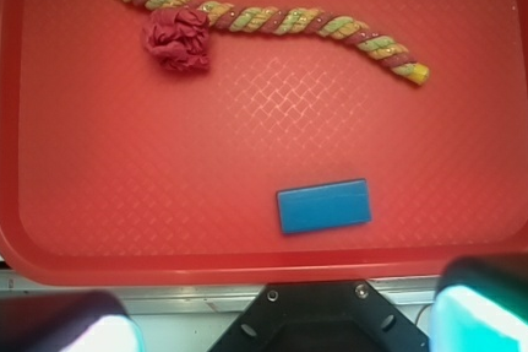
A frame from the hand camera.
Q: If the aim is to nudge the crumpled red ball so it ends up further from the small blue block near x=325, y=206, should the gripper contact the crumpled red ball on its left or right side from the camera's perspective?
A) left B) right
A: B
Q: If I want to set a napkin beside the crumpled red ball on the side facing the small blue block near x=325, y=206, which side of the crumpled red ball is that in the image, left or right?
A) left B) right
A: B
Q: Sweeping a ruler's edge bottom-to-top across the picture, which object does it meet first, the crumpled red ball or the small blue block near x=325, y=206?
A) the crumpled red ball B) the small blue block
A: B
